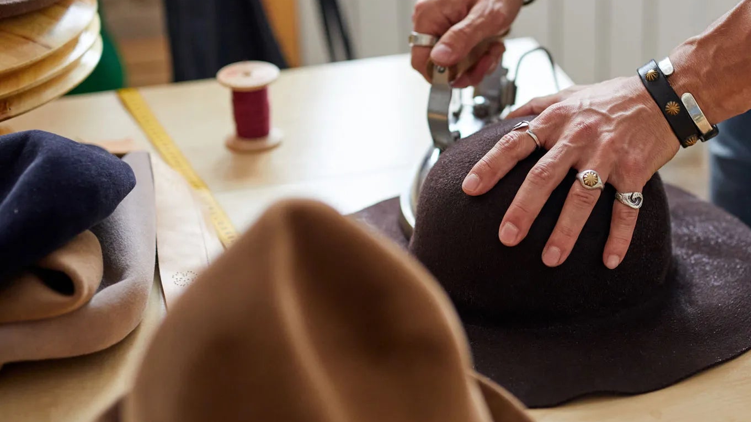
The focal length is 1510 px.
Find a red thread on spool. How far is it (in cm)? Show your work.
Location: (250, 105)
Endpoints: (246, 61), (254, 150)
Span in pixels = √((254 - 246)² + (150 - 61)²) = 89 px
True span ≈ 10.4 cm
Depth = focal length × true span / span in pixels = 1510 × 10.4 / 89 = 176.4 cm
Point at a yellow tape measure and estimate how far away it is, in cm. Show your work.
Location: (177, 161)
Endpoints: (124, 89), (234, 239)
Span in pixels = √((234 - 124)² + (239 - 89)²) = 186 px
True span ≈ 21.7 cm
Depth = focal length × true span / span in pixels = 1510 × 21.7 / 186 = 176.2 cm
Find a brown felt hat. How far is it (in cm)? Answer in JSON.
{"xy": [582, 299], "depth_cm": 142.3}
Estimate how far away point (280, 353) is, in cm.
108.7
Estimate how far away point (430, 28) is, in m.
1.667
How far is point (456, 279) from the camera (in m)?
1.424
